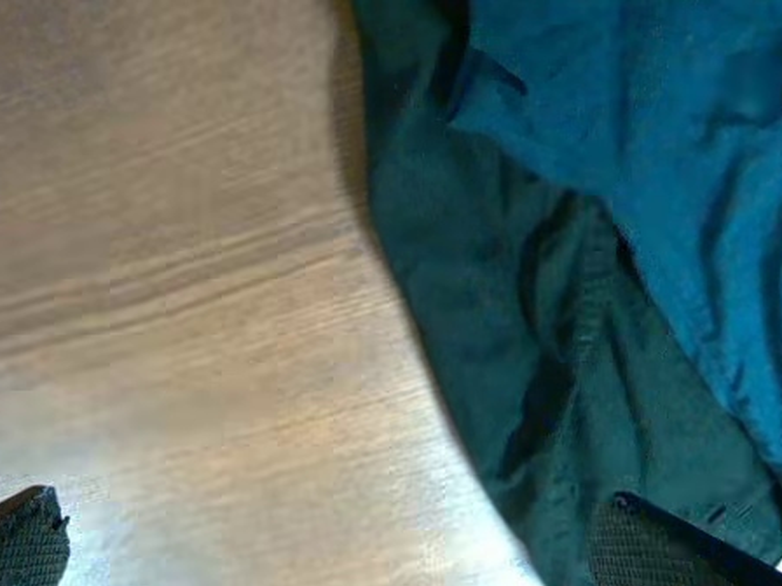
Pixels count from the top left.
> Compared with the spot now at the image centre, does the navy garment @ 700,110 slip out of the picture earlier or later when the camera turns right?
later
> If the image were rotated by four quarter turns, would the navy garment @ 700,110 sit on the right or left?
right
